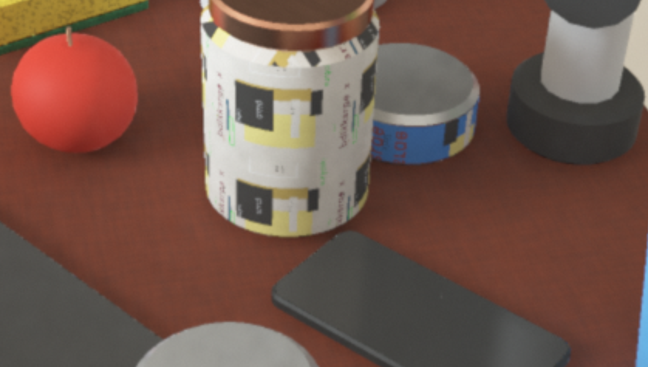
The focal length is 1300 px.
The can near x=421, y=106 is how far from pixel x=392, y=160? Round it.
4 centimeters
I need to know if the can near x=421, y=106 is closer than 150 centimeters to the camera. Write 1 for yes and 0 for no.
1
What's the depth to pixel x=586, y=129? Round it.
73 centimeters
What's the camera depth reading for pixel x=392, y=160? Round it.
74 centimeters
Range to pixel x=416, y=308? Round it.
64 centimeters
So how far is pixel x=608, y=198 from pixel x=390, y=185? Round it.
12 centimeters
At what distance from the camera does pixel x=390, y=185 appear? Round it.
73 centimeters
